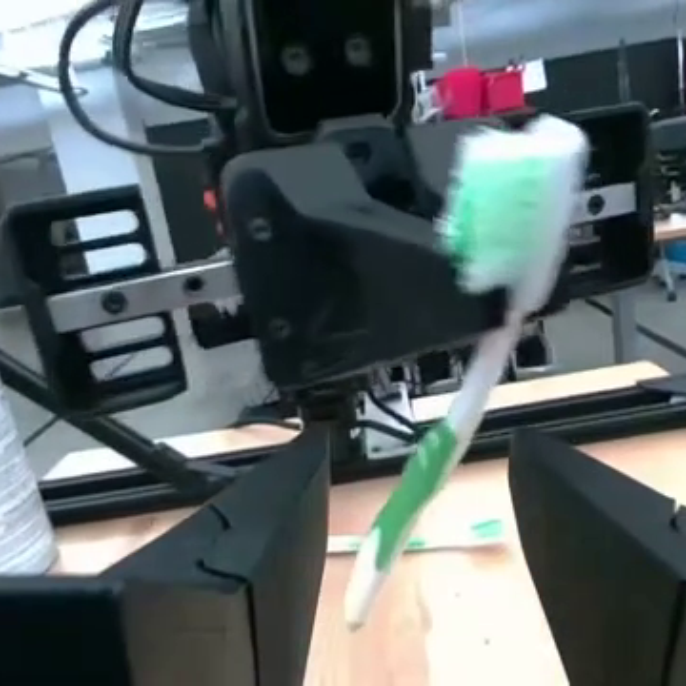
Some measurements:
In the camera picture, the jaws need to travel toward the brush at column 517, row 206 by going up.
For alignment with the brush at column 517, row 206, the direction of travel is right.
